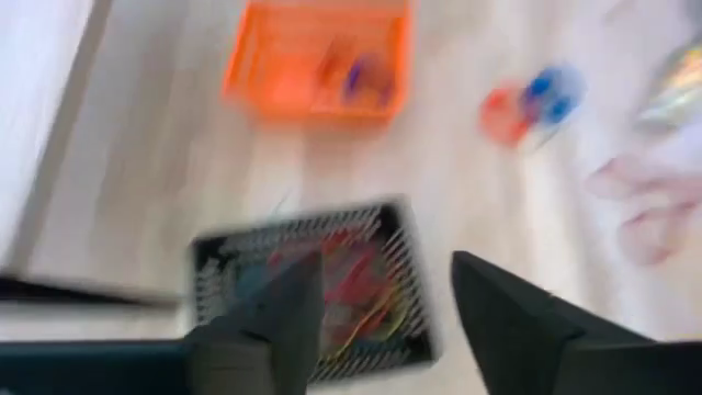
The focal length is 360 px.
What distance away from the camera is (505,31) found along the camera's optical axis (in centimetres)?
37.9

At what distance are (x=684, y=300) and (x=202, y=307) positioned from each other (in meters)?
0.368

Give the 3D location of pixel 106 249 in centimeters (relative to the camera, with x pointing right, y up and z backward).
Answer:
(-21.7, -4.3, -30.9)

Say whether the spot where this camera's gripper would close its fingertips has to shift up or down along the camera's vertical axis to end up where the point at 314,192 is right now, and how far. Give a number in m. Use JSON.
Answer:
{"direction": "up", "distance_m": 0.027}

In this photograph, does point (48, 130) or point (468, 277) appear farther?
point (48, 130)

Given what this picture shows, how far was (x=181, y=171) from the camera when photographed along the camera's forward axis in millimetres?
333

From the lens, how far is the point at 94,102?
1.193 ft

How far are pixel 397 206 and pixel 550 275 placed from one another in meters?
0.145

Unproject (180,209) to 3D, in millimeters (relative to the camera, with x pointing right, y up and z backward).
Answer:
(-157, -7, -320)

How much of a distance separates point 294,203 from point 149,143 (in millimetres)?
160

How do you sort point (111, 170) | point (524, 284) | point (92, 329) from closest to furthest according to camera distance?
point (524, 284), point (92, 329), point (111, 170)

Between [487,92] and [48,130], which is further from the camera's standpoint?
[487,92]

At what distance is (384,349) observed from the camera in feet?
0.825

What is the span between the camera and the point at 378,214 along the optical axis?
263mm

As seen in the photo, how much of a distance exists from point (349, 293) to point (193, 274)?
11.6cm

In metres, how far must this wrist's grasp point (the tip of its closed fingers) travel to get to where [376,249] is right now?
0.167

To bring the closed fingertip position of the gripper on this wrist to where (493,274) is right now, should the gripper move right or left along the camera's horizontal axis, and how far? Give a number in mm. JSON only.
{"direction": "right", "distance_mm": 24}

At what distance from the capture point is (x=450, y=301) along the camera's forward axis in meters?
0.285

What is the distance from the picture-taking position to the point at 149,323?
28.6 centimetres

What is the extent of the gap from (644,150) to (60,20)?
0.458 metres

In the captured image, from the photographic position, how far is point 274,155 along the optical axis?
0.336 m

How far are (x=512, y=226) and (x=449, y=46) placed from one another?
7.91 inches

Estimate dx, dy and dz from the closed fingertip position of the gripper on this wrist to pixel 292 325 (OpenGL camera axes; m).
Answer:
(-0.022, -0.006, 0.038)

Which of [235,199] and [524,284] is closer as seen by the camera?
[524,284]

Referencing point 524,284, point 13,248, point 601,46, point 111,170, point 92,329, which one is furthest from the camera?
point 601,46

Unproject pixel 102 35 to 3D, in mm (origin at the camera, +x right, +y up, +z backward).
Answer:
(-282, 185, -393)

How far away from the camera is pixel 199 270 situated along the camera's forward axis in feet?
0.814
